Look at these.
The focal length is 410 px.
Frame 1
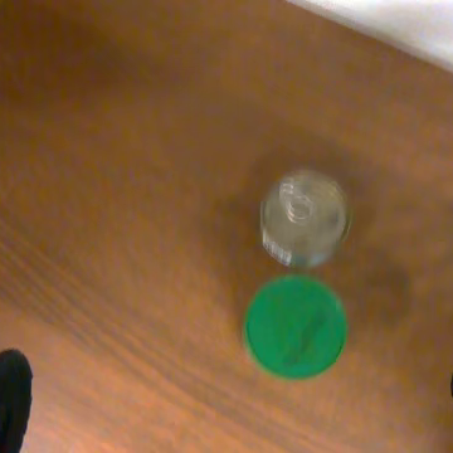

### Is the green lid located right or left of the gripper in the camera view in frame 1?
right

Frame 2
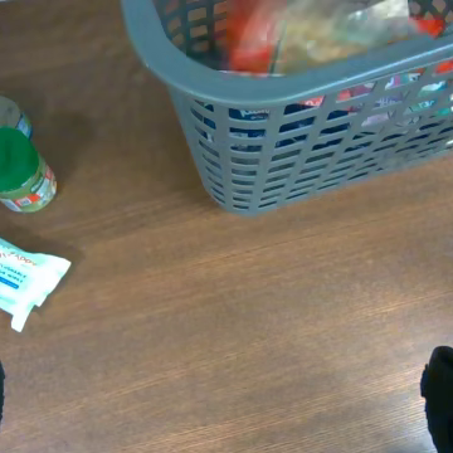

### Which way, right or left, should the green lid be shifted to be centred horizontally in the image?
right

